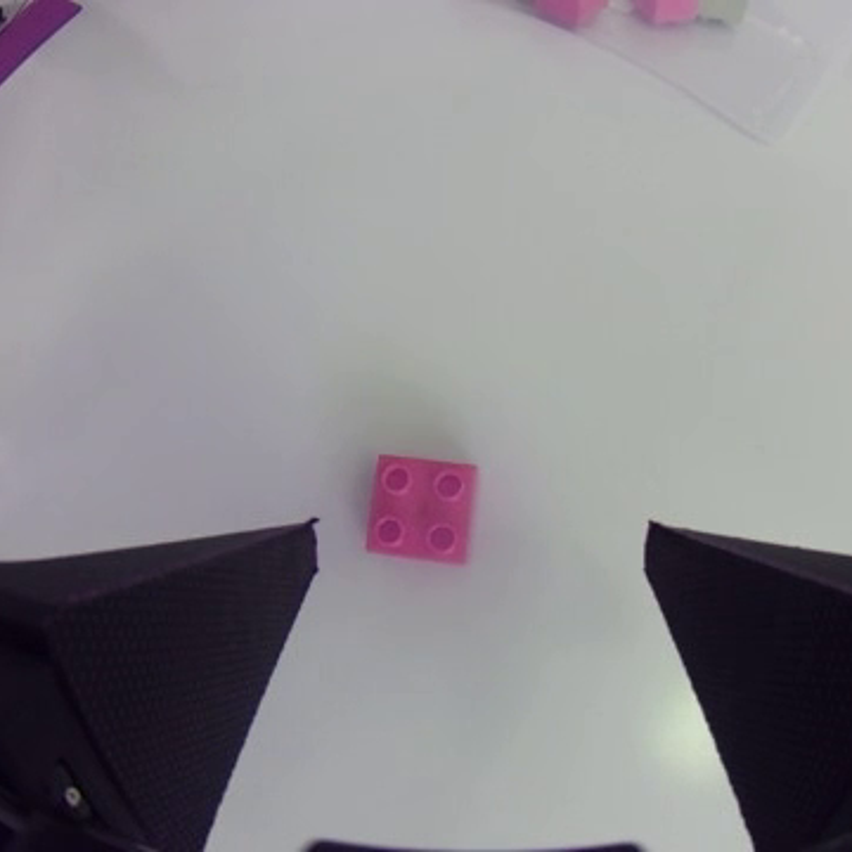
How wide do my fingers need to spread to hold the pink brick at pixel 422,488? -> 3.1 centimeters
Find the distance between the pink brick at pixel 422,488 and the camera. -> 16.5 centimeters
